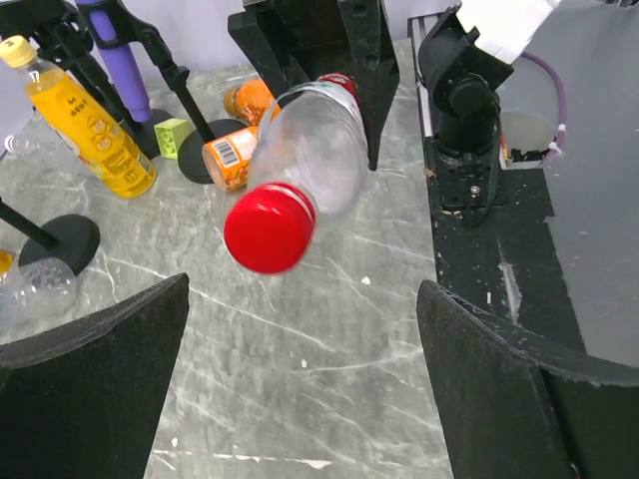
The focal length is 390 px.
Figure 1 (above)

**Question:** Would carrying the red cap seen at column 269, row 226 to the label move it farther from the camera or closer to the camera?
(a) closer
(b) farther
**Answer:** b

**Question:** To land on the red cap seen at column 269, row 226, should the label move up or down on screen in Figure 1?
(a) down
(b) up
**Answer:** a

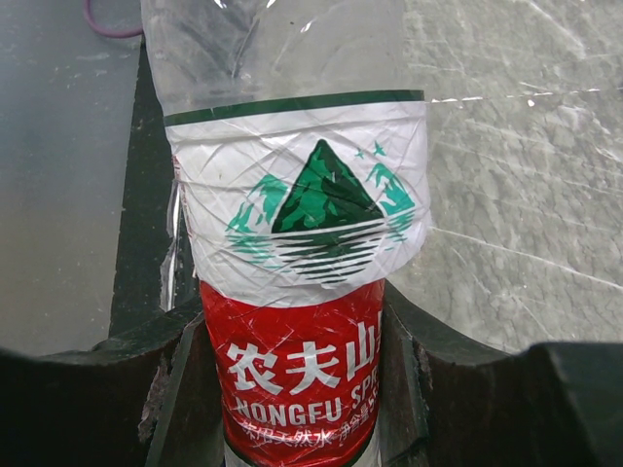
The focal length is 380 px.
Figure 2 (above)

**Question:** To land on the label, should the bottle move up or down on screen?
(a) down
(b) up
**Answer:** a

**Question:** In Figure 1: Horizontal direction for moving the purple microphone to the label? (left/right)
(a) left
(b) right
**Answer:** b

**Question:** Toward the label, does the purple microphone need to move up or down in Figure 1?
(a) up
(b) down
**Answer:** b

